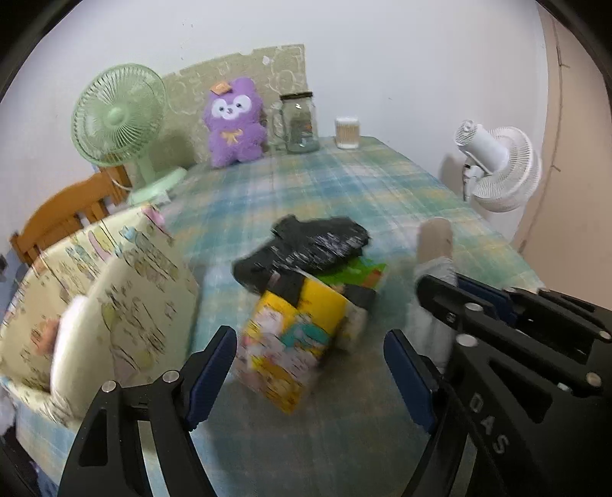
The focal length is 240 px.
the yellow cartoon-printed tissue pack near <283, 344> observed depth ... 11.8 centimeters
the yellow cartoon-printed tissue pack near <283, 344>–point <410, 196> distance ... 27.3 centimeters
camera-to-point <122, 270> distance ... 9.8 centimeters
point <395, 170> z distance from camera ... 36.8 centimeters
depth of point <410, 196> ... 29.5 centimeters
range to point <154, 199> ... 40.7 centimeters
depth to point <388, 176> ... 34.7 centimeters
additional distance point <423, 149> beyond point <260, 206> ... 29.7 centimeters
